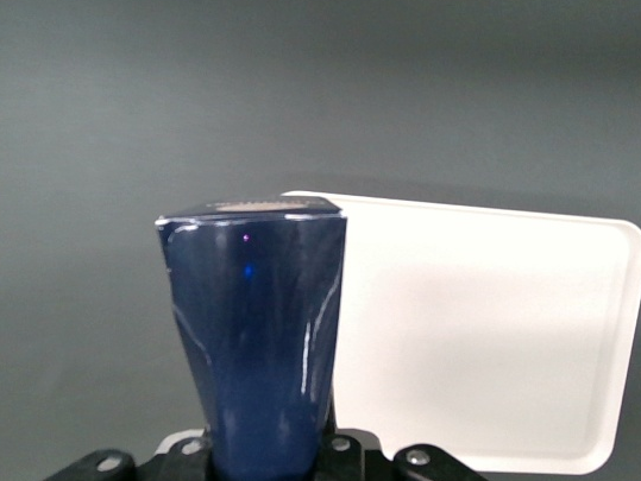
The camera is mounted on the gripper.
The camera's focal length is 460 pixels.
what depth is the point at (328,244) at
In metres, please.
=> roughly 0.097 metres
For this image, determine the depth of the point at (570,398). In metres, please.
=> roughly 0.473 metres
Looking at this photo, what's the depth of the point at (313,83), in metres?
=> roughly 0.420 metres
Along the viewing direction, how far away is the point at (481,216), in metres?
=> roughly 0.444 metres
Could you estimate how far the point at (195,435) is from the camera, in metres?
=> roughly 0.123 metres
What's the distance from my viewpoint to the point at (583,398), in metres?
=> roughly 0.474 metres
